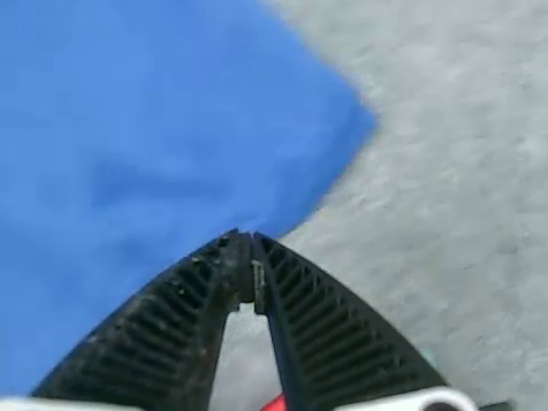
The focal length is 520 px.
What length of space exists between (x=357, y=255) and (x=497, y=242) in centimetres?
8.1

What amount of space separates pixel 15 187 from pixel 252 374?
139mm

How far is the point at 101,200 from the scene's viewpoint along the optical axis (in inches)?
9.02

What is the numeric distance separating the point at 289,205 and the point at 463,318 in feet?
0.391

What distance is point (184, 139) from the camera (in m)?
0.231

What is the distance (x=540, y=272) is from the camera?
291 millimetres

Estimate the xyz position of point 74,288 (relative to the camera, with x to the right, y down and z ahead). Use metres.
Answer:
(-0.088, 0.036, 0.235)

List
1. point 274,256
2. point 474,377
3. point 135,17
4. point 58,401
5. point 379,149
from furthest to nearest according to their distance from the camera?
1. point 474,377
2. point 379,149
3. point 135,17
4. point 274,256
5. point 58,401

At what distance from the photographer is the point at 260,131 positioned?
0.237 meters

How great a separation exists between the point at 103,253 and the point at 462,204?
179 millimetres

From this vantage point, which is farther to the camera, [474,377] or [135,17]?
[474,377]

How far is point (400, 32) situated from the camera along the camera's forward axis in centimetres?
24.3

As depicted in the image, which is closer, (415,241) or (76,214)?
(76,214)

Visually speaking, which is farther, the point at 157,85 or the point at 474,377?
the point at 474,377

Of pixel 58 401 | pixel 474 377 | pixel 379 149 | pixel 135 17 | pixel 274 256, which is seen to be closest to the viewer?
pixel 58 401

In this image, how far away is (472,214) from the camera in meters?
0.274

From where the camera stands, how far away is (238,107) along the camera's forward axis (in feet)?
0.764

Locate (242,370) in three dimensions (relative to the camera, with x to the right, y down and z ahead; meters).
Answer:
(-0.015, 0.080, 0.261)

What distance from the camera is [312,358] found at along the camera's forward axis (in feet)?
0.305

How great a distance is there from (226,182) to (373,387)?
0.530ft

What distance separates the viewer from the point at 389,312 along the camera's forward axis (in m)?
0.274

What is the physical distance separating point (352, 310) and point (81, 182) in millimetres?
160

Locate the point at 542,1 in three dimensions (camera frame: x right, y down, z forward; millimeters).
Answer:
(135, -102, 255)
